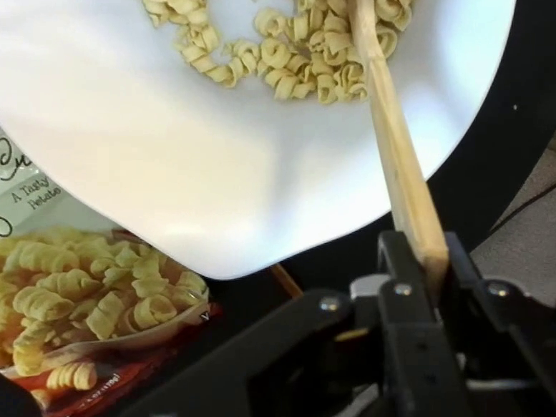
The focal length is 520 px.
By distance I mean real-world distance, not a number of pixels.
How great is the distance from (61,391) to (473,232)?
0.411 metres

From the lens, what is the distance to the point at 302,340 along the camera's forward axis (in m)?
0.107

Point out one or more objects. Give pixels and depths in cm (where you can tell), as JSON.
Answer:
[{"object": "handle", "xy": [412, 186], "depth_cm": 16.9}, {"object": "white bowl", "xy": [83, 71]}, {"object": "wooden utensil", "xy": [391, 121]}, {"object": "snack bag", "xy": [62, 280], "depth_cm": 46.8}]

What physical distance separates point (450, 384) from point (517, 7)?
0.388m

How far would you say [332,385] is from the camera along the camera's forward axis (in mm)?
121

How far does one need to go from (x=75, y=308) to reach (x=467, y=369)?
1.398 feet

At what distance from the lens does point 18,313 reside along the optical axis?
0.469 metres

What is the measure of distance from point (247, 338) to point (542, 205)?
4.307ft

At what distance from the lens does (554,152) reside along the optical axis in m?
1.186

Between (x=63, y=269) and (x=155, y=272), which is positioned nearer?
(x=63, y=269)

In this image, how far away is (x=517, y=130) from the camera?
16.98 inches

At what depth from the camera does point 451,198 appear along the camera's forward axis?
46.5cm

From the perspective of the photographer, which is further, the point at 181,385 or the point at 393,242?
the point at 393,242

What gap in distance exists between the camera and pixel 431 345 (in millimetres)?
95

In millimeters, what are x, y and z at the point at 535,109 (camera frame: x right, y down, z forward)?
(215, -83, 422)

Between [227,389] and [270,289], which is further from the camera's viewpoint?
[270,289]

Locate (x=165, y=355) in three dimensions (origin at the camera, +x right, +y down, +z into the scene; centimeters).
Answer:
(-11.1, 14.7, 53.2)

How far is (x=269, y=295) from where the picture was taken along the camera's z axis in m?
0.528
